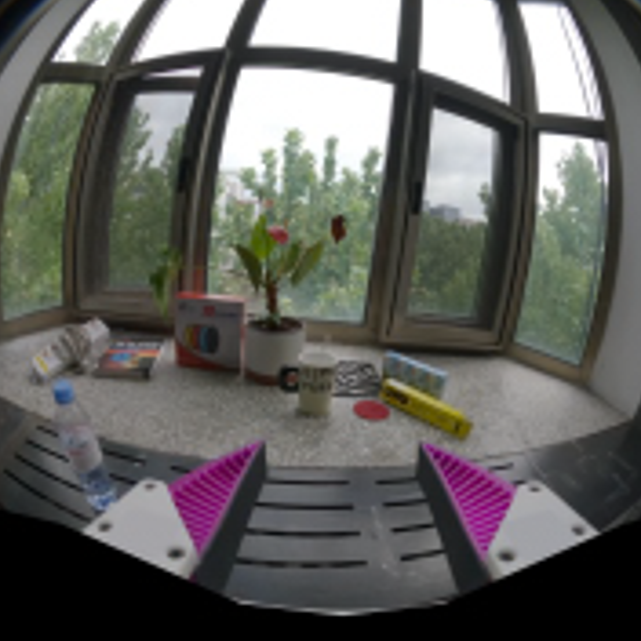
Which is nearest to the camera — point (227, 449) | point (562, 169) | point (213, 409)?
point (227, 449)

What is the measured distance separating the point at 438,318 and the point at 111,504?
4.205ft

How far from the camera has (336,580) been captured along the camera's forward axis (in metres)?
0.309

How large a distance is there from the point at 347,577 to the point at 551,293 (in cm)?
133.7

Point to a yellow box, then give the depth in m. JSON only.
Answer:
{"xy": [424, 402], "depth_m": 0.727}

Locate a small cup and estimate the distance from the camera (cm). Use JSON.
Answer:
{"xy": [315, 387], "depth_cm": 70.0}

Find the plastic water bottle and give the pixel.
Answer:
(74, 442)

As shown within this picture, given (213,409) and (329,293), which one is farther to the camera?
(329,293)

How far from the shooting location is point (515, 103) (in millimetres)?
1006

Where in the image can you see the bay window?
(300, 140)

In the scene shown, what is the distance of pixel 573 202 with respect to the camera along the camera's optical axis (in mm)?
950

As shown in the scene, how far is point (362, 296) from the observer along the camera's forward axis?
4.103ft

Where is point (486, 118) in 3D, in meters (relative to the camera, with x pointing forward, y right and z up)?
(1.005, 0.681, 0.867)

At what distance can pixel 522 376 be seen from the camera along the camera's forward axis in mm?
1044

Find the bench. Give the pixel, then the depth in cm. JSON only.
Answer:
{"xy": [154, 413], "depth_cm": 63.5}

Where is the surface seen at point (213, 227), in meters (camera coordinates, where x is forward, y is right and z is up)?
(1.126, -0.410, 0.351)

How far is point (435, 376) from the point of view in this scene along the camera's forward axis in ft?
2.658

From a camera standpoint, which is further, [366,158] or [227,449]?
[366,158]

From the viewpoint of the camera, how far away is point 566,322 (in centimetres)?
105.7

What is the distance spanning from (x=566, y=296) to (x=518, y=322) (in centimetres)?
27.1

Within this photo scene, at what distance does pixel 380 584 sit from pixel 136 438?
0.518 meters

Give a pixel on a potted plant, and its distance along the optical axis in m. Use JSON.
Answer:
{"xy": [271, 307], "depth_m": 0.861}

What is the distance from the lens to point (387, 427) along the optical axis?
0.694 meters
